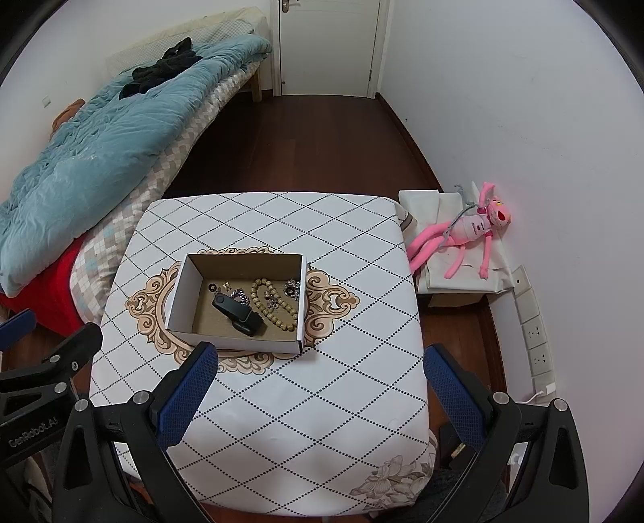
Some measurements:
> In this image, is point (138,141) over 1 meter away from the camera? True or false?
False.
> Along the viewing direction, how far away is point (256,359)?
0.322 meters.
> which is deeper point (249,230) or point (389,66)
Point (389,66).
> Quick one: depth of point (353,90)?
1.758 meters.
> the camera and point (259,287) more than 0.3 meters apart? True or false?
True.
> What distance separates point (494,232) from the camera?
0.670 meters.
